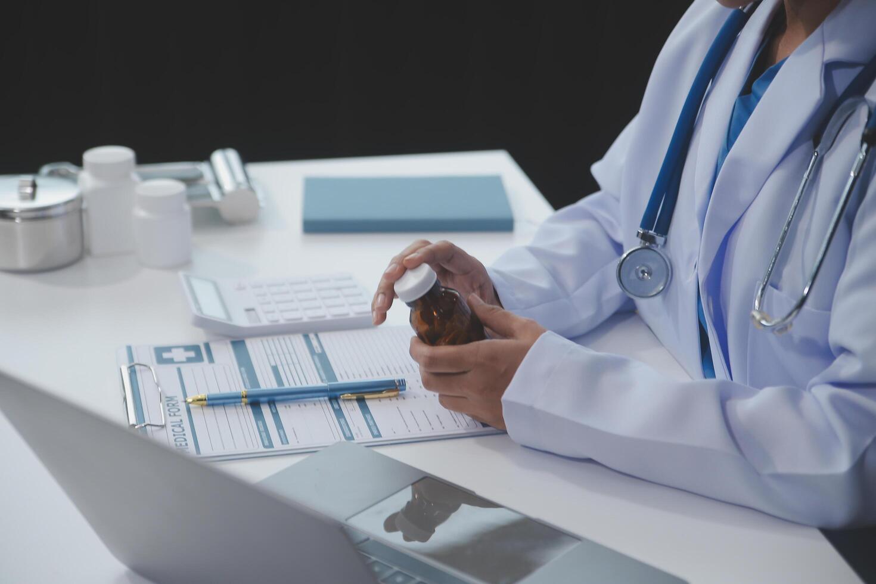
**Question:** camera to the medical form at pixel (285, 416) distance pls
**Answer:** 36.5in

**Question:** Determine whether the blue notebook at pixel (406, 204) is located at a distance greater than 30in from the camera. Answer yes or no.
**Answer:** yes

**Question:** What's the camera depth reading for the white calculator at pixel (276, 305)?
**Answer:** 42.1in

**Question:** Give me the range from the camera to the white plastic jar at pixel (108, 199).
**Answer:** 45.7in

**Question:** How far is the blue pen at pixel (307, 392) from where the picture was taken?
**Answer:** 37.1in

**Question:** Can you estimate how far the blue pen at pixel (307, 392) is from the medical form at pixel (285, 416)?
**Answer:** 1.0in

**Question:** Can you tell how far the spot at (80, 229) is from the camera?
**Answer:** 45.6in

